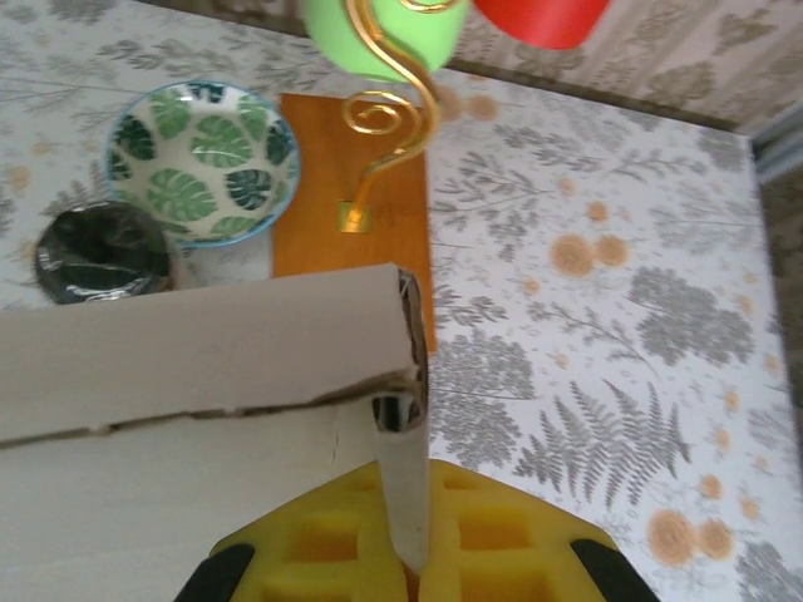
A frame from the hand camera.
With respect to the camera, is the wooden block near (x=375, y=237) moved farther or closer when it's brought to the paper box near (x=190, y=346)?
(a) closer (b) farther
=> a
which way sideways does the black-lidded jar need to go in the picture to line up with the gripper?
(a) right (b) left
=> a
How far should the wooden block near (x=375, y=237) move left/right, up/down and forward/back, in the camera's frame, to reach where the leaf-patterned bowl near (x=202, y=157) is?
(a) 5.1 inches right / 2.4 inches down / 0.3 inches back (b) 5.1 inches right / 2.4 inches up / 0.3 inches back (c) 5.1 inches left / 2.4 inches up / 0.3 inches back (d) 5.1 inches left / 2.4 inches down / 0.3 inches back
=> c
With the paper box near (x=190, y=346) as the destination, does the black-lidded jar travel closer to the camera or farther from the camera?
(a) farther (b) closer
=> b
